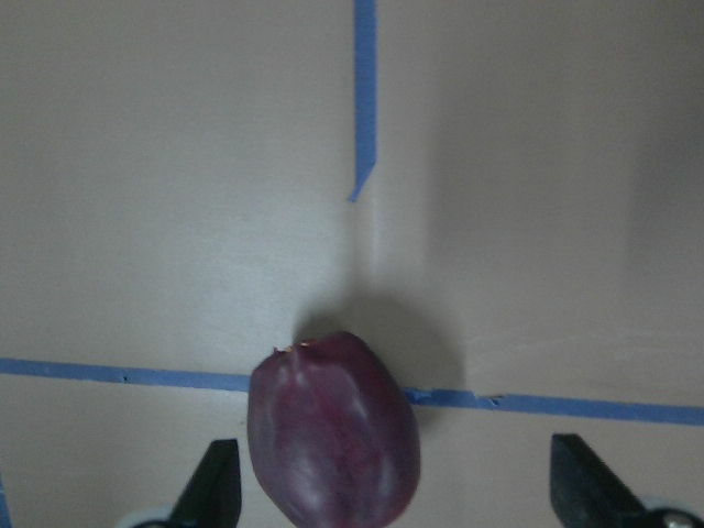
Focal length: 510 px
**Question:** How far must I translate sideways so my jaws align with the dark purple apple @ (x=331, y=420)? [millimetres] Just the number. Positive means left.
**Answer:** 21

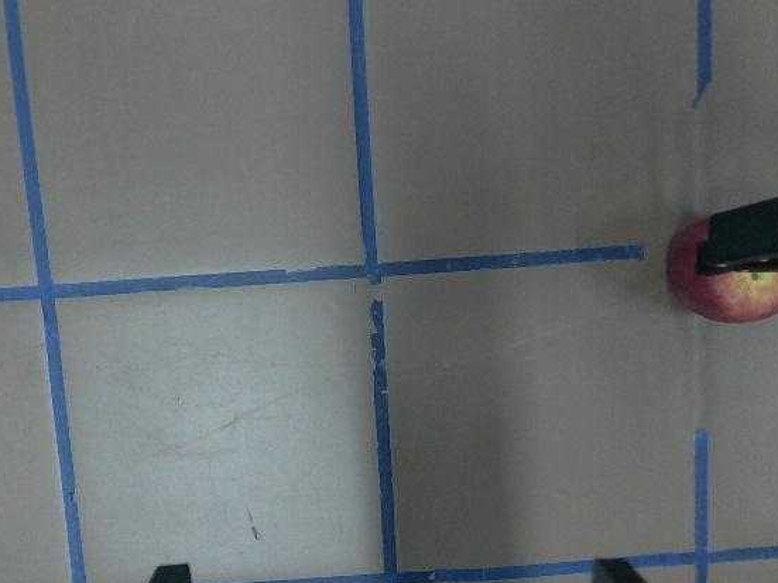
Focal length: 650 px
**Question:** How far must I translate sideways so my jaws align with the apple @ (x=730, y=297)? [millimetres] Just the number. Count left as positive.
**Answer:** -238

